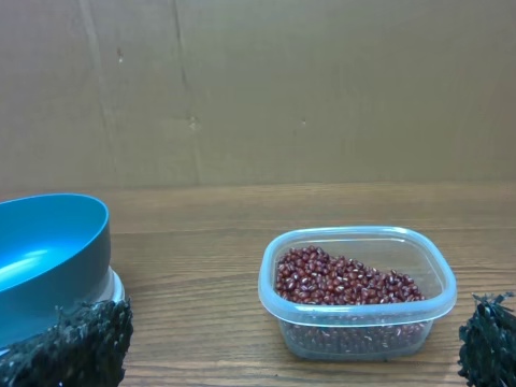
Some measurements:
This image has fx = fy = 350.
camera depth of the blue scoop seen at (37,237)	36.2 centimetres
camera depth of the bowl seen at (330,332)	27.0 centimetres
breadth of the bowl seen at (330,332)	15.2 centimetres
